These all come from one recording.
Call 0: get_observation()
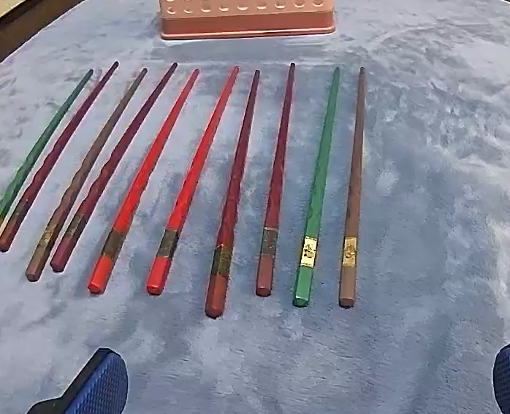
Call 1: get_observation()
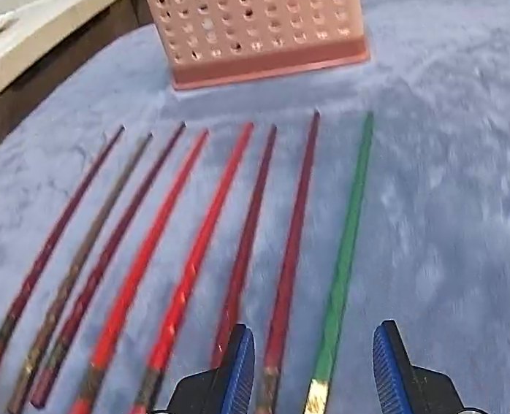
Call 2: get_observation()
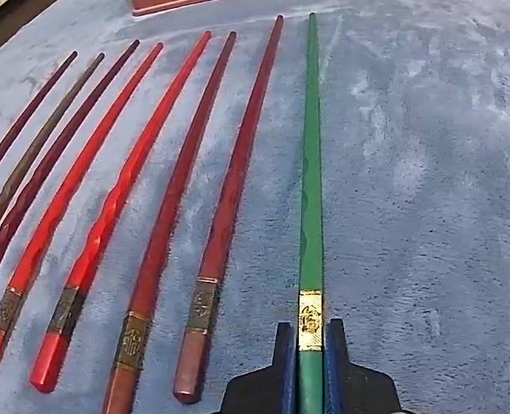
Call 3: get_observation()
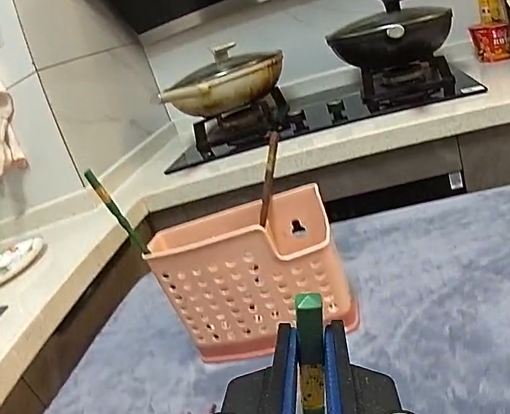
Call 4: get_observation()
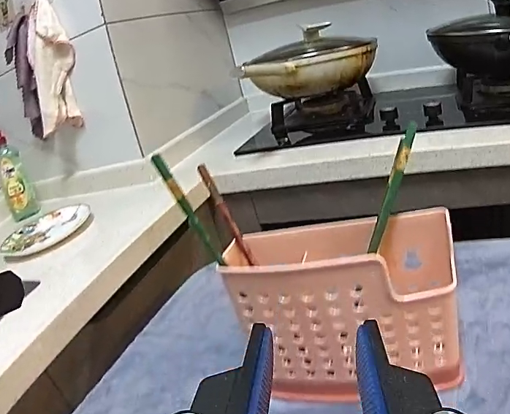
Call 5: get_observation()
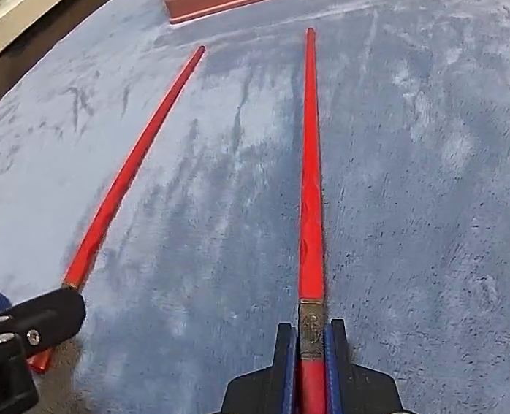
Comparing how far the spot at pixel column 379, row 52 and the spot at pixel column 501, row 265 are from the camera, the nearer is the spot at pixel column 501, row 265.
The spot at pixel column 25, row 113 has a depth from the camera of 14.3 in.
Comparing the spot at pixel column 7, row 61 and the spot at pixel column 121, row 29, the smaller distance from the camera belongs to the spot at pixel column 121, row 29.
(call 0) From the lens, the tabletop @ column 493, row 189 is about 9.9 in away.
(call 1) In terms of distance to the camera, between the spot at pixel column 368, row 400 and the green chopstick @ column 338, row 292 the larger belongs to the green chopstick @ column 338, row 292.
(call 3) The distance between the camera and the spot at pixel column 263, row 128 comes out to 43.7 in.
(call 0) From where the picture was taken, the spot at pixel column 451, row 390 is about 6.6 in away.
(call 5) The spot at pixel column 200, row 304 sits 5.9 in from the camera.
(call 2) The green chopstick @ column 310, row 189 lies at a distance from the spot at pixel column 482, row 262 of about 2.6 in.
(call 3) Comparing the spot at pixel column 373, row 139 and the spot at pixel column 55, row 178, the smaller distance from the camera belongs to the spot at pixel column 373, row 139.
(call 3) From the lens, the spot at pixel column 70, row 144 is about 39.5 in away.
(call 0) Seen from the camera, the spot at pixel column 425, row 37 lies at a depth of 17.0 in.
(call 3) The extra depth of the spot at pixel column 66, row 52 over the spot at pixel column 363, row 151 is 7.4 in.
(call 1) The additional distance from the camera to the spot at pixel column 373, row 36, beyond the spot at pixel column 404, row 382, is 12.9 in.
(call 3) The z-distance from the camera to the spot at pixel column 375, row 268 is 21.0 in.
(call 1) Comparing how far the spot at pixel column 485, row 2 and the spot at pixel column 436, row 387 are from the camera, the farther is the spot at pixel column 485, row 2.
